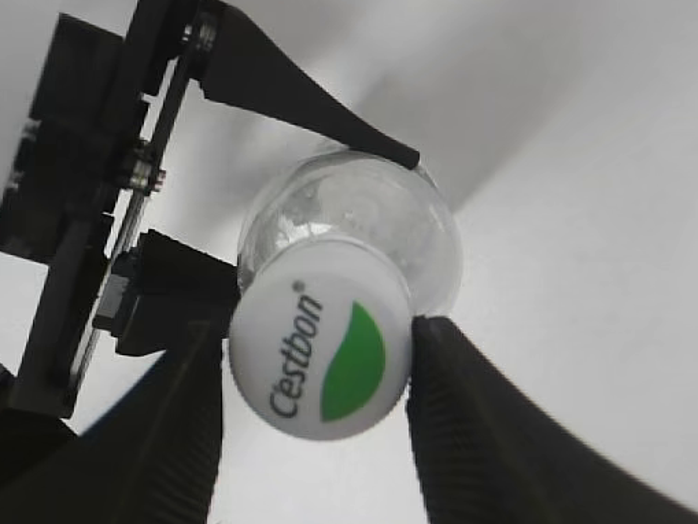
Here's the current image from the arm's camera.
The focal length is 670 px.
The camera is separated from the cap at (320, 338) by 11.2 centimetres.
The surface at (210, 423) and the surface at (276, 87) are 10.3 centimetres apart.
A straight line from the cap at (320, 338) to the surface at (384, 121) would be 18.2 centimetres long.
